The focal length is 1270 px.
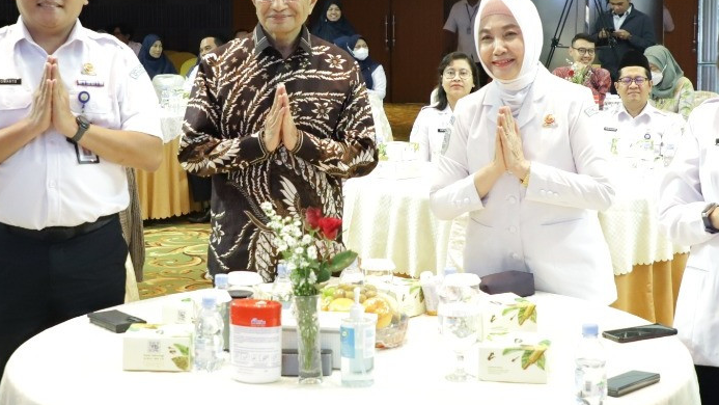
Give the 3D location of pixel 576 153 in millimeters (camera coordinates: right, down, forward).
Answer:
(621, -141, 3642)

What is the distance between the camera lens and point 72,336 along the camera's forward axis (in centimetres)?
293

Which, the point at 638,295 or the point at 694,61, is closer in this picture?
the point at 638,295

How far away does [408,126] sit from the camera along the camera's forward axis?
17345 millimetres

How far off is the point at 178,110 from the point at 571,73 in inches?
144

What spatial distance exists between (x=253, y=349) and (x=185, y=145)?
1.29m

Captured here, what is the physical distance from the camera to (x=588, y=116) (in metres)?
3.68

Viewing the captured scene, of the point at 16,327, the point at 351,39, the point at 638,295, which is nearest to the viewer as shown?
the point at 16,327

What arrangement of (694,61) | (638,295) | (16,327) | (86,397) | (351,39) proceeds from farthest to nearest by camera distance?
1. (694,61)
2. (351,39)
3. (638,295)
4. (16,327)
5. (86,397)

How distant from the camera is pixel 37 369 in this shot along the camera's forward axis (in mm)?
2640

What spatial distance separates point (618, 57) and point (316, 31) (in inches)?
198

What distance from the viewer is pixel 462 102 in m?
3.78

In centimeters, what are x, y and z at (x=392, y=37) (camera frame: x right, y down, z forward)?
(56, -281, 2163)

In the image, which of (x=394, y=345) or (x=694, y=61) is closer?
(x=394, y=345)

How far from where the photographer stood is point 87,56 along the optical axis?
11.4 ft

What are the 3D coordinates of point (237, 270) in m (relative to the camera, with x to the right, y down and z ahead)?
(-0.35, 0.20, 3.64)

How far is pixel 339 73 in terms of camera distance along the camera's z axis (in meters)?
3.77

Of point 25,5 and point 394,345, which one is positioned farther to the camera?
point 25,5

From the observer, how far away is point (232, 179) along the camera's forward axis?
12.0 feet

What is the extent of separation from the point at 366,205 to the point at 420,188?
0.90 ft

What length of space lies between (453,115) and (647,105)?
436cm

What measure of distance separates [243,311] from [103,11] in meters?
18.1

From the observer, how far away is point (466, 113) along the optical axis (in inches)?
147
